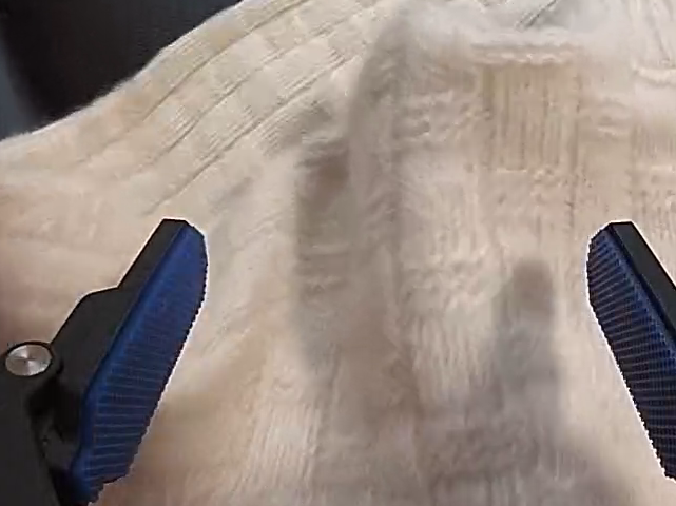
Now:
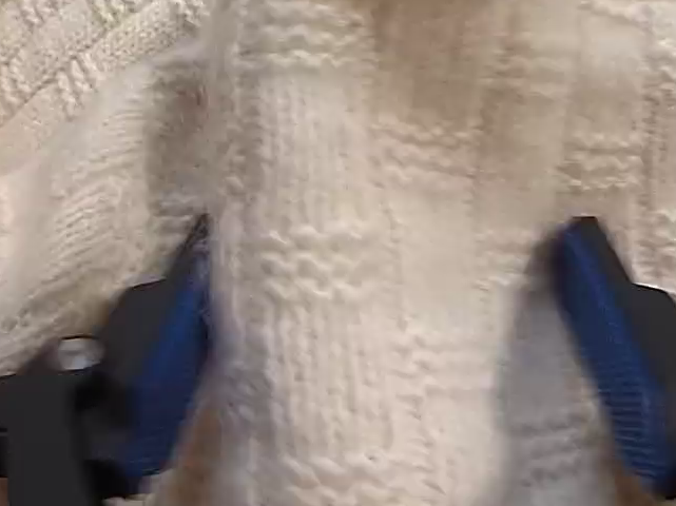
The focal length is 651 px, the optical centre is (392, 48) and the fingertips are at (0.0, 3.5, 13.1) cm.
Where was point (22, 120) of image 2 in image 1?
[195, 189]
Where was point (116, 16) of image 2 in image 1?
[269, 107]
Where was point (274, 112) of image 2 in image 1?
[412, 179]
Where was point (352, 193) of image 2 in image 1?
[468, 230]
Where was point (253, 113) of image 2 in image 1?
[398, 181]
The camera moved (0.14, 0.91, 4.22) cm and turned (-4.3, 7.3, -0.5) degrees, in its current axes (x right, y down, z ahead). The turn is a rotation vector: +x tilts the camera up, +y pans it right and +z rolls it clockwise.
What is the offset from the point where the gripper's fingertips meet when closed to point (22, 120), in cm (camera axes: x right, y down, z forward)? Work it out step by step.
In image 1: (195, 189)
Lens distortion: too large to triangulate
Depth by eye: about 15.6 cm
Right of the camera: about -10.1 cm
Down from the camera: about 2.0 cm
From the fingertips = (right, down, depth) - fingertips = (-10.1, 2.0, 15.6) - (0.0, 3.5, 13.1) = (-10.1, -1.5, 2.5) cm
Is that point where the fingertips would close? no
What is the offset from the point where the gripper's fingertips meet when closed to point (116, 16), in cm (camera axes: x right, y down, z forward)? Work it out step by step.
In image 1: (269, 107)
Lens distortion: too large to triangulate
Depth by eye: about 17.4 cm
Right of the camera: about -7.9 cm
Down from the camera: about -0.9 cm
From the fingertips = (right, down, depth) - fingertips = (-7.9, -0.9, 17.4) - (0.0, 3.5, 13.1) = (-7.9, -4.4, 4.3) cm
Is that point where the fingertips would close? no
